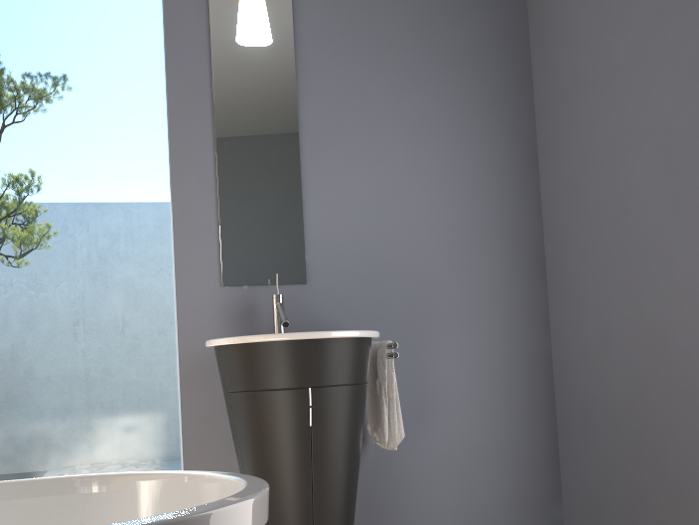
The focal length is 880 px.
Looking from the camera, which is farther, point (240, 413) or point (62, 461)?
point (62, 461)

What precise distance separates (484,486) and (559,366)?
0.64 metres

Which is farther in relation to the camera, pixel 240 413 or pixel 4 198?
pixel 4 198

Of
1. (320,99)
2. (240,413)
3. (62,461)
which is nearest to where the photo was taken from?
(240,413)

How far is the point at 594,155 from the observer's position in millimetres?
3596

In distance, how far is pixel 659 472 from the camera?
3.16 m

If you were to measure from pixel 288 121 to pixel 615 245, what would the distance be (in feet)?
4.80

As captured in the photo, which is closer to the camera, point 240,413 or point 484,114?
point 240,413

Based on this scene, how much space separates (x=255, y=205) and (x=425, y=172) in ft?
2.56

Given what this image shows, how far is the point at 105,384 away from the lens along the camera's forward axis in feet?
11.9

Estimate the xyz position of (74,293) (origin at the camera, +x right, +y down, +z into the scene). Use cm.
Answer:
(-112, 13, 364)

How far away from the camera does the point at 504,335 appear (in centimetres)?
394

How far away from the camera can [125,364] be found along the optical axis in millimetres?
3647

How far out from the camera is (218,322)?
364cm

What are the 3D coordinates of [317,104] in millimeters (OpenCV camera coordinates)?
(-138, -681, 3868)

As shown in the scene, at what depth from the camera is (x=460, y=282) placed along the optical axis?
3919mm

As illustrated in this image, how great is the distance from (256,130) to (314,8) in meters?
0.62

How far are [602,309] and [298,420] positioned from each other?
137 cm

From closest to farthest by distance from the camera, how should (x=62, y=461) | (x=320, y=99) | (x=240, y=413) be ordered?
1. (x=240, y=413)
2. (x=62, y=461)
3. (x=320, y=99)

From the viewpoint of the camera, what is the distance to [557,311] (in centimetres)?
393

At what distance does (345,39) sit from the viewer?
394 cm

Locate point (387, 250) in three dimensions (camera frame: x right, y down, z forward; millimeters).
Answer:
(169, -54, 3859)

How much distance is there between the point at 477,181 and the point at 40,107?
189 centimetres
